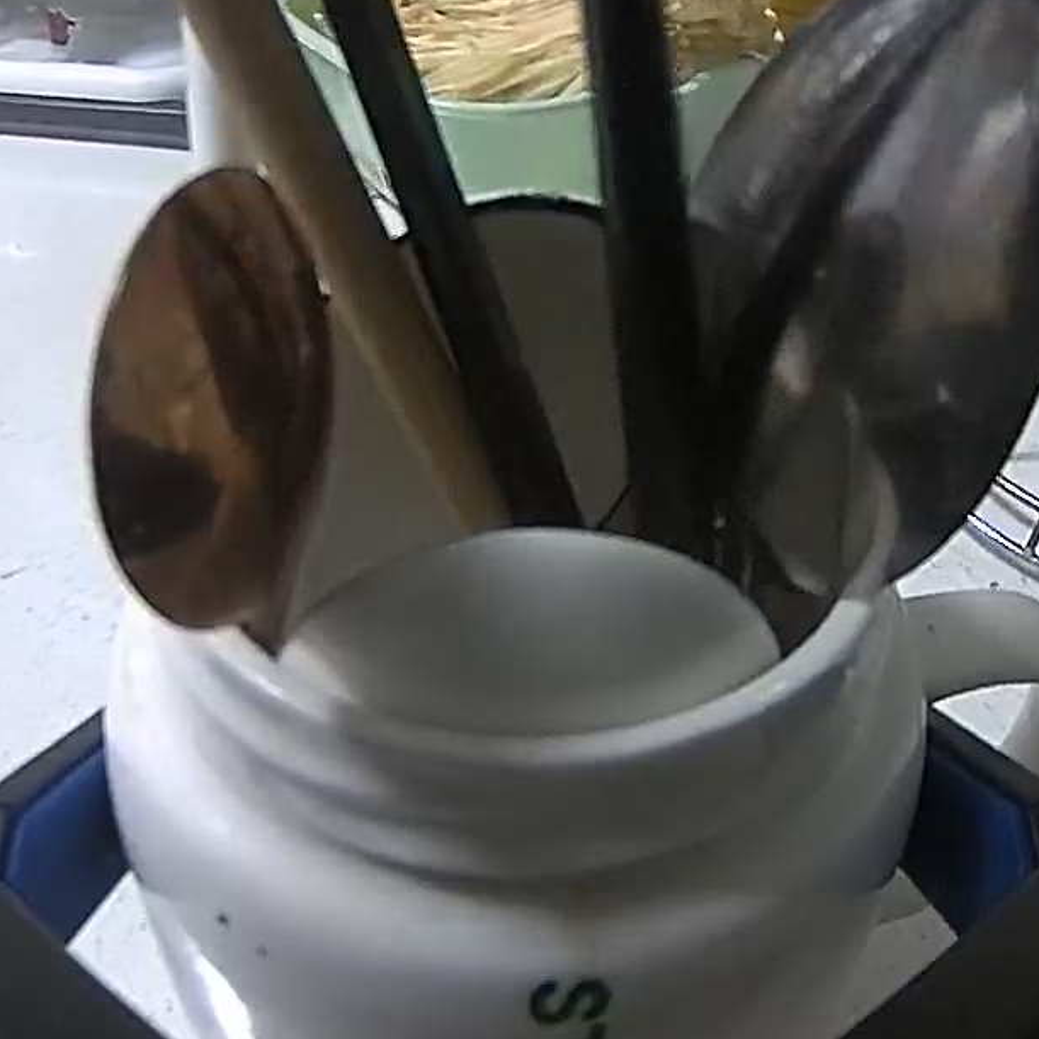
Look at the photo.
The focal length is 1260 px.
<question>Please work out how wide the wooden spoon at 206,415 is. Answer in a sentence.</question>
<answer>Side to side, the width of the wooden spoon at 206,415 is about 0.6 inches.</answer>
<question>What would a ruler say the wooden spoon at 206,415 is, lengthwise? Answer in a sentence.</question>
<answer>The span of the wooden spoon at 206,415 along its longest direction is 1.2 inches.</answer>
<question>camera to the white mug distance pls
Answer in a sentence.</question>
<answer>The white mug has a depth from the camera of 3.2 inches.</answer>
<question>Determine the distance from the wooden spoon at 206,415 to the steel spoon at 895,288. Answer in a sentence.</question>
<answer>The actual distance between the wooden spoon at 206,415 and the steel spoon at 895,288 is close to 1.8 inches.</answer>
